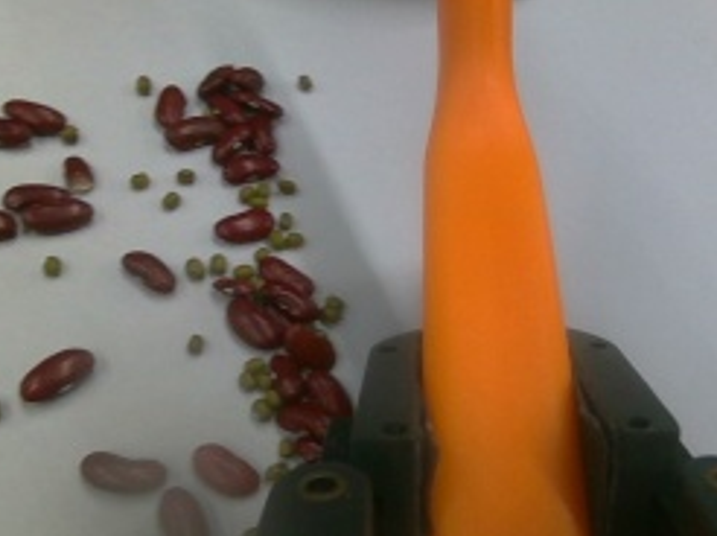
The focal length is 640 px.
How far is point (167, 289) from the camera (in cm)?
15.8
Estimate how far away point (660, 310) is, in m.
0.20
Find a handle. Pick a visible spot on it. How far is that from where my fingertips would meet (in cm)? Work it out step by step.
Where the fingertips would meet: pixel (480, 382), depth ≈ 11.2 cm
Handle: pixel (491, 260), depth ≈ 8.9 cm
Forward = object depth - fingertip depth = 8.9 - 11.2 = -2.3 cm
Right of the fingertips ≈ 0.0 cm
Down from the fingertips ≈ -1.8 cm
Straight-line distance = sqrt(forward^2 + right^2 + down^2) = sqrt((-2.3)^2 + 0.0^2 + (-1.8)^2) = 2.9 cm
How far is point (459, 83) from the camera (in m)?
0.10
